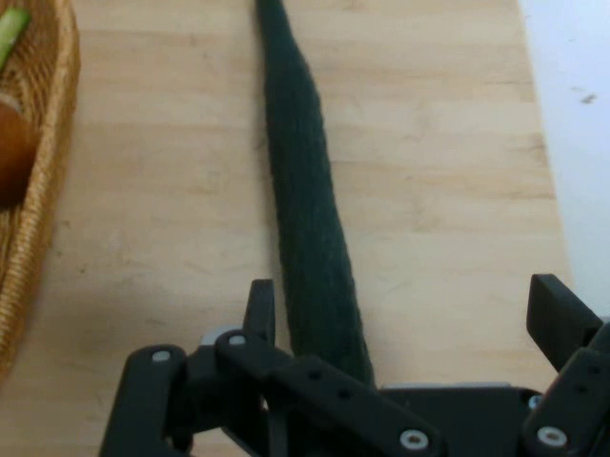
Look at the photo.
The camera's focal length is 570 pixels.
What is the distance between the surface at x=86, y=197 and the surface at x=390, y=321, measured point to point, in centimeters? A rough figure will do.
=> 19 centimeters.
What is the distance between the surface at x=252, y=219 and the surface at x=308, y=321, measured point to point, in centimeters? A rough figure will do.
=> 7 centimeters.
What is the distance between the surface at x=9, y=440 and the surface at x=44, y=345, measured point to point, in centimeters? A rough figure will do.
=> 5 centimeters.
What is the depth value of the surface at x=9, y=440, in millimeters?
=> 280 millimeters.
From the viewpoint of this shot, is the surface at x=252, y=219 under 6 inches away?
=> No.
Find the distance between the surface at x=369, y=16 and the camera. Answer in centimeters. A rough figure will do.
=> 41 centimeters.
